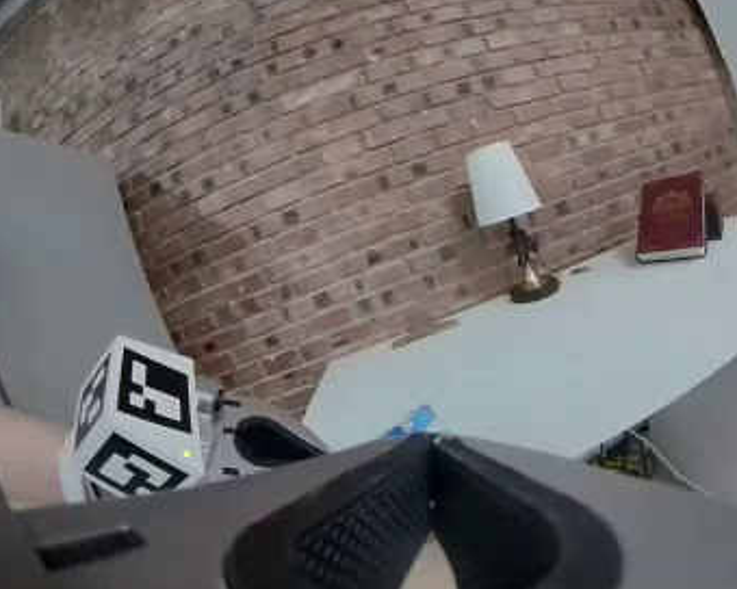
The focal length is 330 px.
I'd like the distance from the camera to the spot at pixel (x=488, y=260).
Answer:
0.856 m
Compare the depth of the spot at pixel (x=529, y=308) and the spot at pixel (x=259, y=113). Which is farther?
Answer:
the spot at pixel (x=259, y=113)
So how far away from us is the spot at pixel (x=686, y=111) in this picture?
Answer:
0.718 m
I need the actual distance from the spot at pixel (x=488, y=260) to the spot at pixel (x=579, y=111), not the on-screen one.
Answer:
0.548 m
